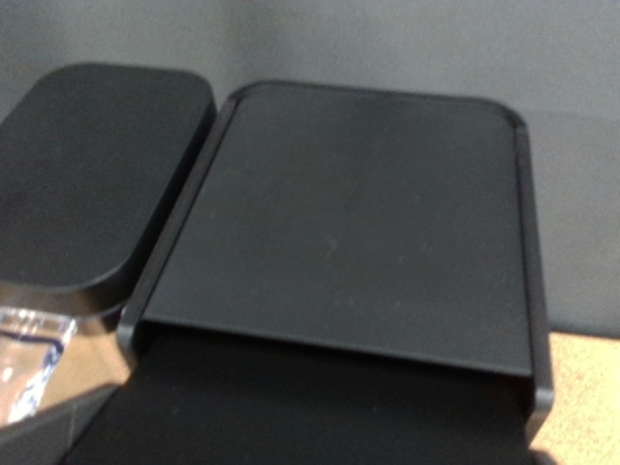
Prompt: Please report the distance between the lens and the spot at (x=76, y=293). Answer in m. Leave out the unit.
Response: 0.179

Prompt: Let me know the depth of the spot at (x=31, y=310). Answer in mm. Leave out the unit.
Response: 187

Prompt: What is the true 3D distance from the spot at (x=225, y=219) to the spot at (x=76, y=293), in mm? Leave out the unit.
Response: 50

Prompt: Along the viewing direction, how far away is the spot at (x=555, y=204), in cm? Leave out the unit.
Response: 45.5

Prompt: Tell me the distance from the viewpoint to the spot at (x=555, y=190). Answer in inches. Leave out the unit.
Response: 17.6

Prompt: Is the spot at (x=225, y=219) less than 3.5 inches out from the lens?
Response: Nope

